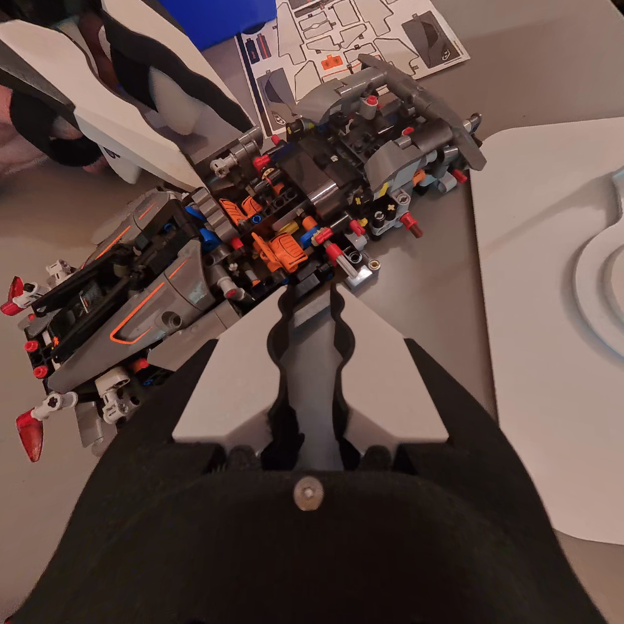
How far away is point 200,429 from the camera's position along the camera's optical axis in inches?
2.53

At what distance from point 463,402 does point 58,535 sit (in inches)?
9.39

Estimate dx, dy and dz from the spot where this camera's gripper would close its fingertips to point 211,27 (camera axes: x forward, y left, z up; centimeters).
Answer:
(7.7, 8.9, 23.5)

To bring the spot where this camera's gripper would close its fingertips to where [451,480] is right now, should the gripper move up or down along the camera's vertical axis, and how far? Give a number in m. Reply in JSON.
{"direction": "down", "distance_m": 0.050}

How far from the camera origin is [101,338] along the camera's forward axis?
0.126 metres

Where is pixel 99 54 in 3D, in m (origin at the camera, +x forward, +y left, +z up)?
(0.166, 0.135, 0.163)

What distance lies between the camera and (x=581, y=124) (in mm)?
163

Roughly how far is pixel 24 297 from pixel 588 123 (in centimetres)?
34.6

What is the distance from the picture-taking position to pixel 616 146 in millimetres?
156

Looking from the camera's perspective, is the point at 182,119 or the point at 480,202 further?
the point at 182,119

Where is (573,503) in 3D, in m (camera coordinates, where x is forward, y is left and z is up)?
(0.120, -0.120, -0.088)

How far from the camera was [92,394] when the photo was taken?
0.135m

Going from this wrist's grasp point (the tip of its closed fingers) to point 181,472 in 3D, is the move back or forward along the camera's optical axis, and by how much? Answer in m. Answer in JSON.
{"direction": "back", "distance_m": 0.097}

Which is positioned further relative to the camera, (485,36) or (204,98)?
(485,36)

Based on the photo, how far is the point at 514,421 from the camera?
13.2cm

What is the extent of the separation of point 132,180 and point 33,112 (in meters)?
0.050

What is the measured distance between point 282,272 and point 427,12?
0.252m

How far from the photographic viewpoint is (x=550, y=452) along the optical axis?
12.6cm

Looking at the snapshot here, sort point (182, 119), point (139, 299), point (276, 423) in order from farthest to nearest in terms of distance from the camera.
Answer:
1. point (182, 119)
2. point (139, 299)
3. point (276, 423)

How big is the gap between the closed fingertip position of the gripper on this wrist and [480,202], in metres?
0.117

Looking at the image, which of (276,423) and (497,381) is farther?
(497,381)

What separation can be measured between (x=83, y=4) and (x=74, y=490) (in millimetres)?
280

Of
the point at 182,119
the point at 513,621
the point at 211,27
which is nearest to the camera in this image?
the point at 513,621

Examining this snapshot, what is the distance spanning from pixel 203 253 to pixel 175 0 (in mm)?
238

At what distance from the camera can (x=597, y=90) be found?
0.171m

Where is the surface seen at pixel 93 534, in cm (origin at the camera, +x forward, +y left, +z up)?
(4.7, 3.9, -4.0)

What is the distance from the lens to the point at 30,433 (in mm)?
117
